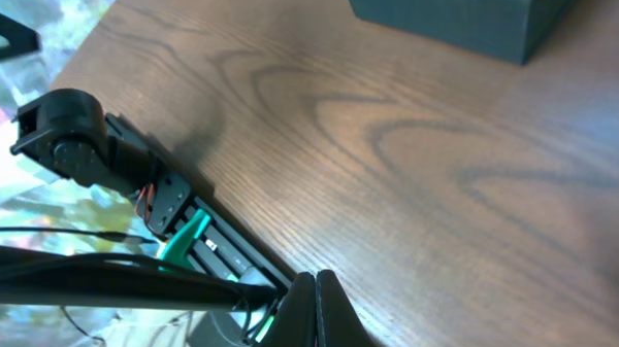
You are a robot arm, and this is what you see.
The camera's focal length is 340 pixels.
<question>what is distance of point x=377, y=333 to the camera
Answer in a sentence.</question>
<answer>The depth at point x=377, y=333 is 0.275 metres.</answer>
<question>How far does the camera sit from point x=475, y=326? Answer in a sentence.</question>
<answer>The camera is separated from point x=475, y=326 by 0.247 metres.</answer>
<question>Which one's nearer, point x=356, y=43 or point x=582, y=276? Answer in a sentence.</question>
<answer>Between point x=356, y=43 and point x=582, y=276, the one that comes first in depth is point x=582, y=276.</answer>
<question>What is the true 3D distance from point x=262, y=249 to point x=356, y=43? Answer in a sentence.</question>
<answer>Between point x=262, y=249 and point x=356, y=43, the distance is 0.265 metres.</answer>
